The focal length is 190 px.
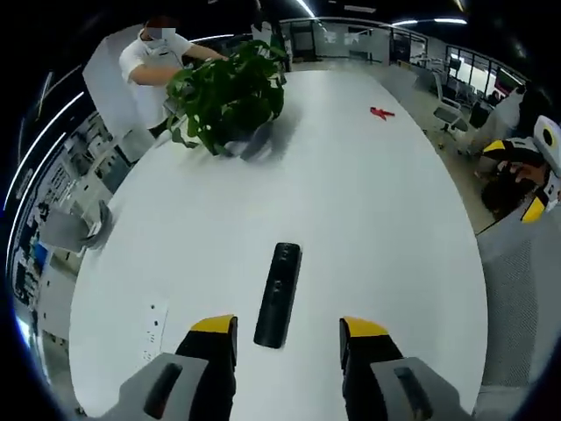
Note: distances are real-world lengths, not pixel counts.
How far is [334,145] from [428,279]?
14.16 inches

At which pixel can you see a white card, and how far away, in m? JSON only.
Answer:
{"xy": [153, 329], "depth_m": 0.227}

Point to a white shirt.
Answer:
(151,54)

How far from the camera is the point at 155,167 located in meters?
0.531

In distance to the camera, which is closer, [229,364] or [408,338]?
[229,364]

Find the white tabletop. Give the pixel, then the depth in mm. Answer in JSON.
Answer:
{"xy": [368, 219], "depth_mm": 294}

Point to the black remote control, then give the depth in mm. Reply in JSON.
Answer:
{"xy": [279, 294], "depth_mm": 236}

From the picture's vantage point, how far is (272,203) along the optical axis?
0.340 metres

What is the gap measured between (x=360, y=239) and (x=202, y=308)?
0.273 m

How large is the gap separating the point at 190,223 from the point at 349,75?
1.272 metres

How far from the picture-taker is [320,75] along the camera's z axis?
2.977 ft

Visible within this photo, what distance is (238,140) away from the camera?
1.322 feet

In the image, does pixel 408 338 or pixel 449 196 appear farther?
pixel 449 196

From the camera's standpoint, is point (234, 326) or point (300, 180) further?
point (300, 180)

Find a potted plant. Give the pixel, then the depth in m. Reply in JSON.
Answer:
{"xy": [230, 96], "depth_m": 0.341}

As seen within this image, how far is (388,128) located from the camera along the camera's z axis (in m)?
0.449

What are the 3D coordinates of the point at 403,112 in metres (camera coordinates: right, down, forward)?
(0.434, -0.436, 0.517)

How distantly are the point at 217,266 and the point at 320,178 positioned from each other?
25.2 cm

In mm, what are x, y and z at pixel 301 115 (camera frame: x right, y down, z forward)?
(34, -368, 538)

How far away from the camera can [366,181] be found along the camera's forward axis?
1.117 ft

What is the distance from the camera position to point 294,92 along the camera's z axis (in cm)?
70.8

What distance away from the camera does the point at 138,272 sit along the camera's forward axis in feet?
0.972
